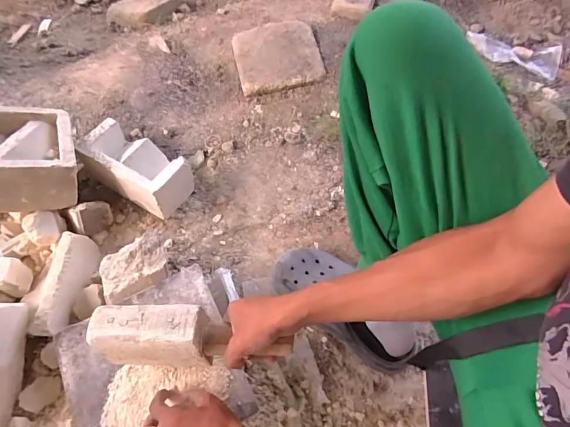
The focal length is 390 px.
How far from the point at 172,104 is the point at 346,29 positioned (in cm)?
47.5

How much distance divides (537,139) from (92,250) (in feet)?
3.083

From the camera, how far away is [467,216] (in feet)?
1.294

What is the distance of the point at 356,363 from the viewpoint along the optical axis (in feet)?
2.123

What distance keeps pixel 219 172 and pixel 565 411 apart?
684 millimetres

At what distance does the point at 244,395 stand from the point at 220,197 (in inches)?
15.38

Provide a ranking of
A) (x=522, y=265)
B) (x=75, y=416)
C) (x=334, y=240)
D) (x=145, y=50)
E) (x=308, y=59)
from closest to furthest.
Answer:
(x=522, y=265) → (x=75, y=416) → (x=334, y=240) → (x=308, y=59) → (x=145, y=50)

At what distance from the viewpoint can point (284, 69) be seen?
90.5 cm

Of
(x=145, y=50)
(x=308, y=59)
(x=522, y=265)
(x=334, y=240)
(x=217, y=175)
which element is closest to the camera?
(x=522, y=265)

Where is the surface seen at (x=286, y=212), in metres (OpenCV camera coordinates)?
(0.003, -0.003, 0.786)

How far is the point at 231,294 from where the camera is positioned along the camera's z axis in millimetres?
679

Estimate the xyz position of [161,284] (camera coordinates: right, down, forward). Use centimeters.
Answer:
(-20.2, 11.6, 63.8)

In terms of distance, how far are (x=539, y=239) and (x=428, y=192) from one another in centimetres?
11.8

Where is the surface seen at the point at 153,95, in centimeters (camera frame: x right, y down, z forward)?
(-31.3, -28.1, 92.9)

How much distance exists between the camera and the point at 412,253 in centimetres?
39.8

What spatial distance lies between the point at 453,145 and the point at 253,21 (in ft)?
2.746

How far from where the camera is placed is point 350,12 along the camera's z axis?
1011 mm

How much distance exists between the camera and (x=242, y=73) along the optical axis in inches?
35.76

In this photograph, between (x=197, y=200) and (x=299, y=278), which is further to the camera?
(x=197, y=200)

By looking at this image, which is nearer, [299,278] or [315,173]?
[299,278]

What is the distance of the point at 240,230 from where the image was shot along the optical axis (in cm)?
77.4

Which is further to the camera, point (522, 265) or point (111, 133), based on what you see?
point (111, 133)

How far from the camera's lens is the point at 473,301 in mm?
367
